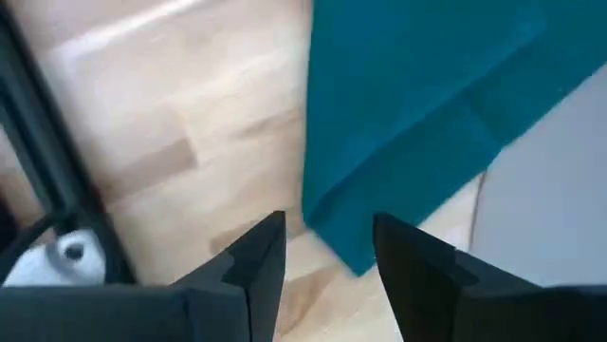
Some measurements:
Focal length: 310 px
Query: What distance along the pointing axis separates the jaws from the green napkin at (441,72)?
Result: 9.8 cm
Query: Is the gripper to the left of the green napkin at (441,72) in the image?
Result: yes
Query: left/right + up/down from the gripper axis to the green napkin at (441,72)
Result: 7.1 cm right, 5.0 cm up
